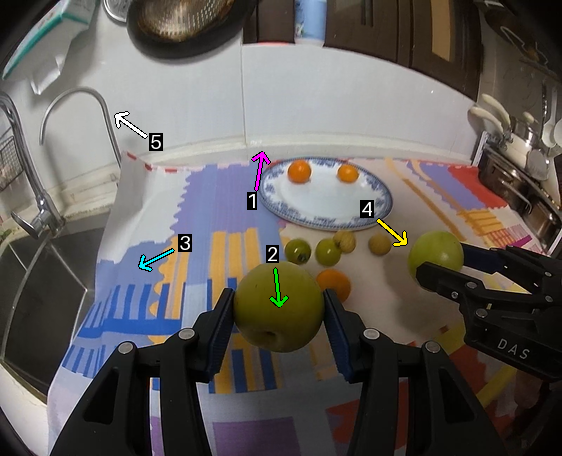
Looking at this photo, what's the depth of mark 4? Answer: 25.4 centimetres
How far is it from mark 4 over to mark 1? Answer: 30.3 centimetres
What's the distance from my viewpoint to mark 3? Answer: 22.7 centimetres
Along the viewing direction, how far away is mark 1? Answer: 40.0 centimetres
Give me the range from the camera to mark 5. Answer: 28.3 centimetres
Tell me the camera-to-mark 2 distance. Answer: 9.1 centimetres
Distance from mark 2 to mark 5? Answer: 46.1 centimetres
